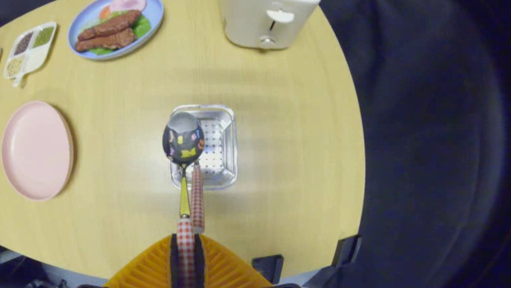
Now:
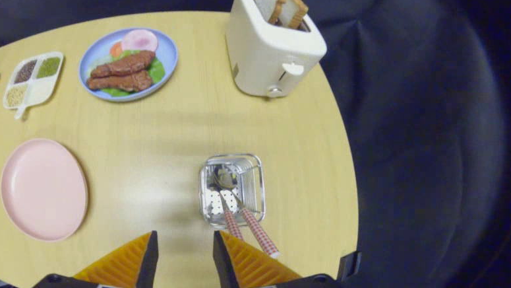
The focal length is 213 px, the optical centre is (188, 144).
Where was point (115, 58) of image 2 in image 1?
[102, 20]
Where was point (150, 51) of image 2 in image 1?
[137, 10]
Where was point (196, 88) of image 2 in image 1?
[184, 42]
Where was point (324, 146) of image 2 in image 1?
[328, 106]
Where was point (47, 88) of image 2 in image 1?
[42, 55]
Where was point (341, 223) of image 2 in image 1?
[342, 198]
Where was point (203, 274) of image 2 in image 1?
hidden
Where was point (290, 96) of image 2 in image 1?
[289, 49]
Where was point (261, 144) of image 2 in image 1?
[253, 99]
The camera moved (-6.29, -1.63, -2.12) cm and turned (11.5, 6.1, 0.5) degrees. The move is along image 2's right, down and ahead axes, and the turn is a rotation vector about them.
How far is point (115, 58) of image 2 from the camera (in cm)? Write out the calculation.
Match in image 1: (102, 20)
Lens distortion: too large to triangulate
Depth by eye: about 39.3 cm
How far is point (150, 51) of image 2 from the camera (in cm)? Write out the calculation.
Match in image 1: (137, 10)
Lens distortion: too large to triangulate
Depth by eye: about 39.8 cm
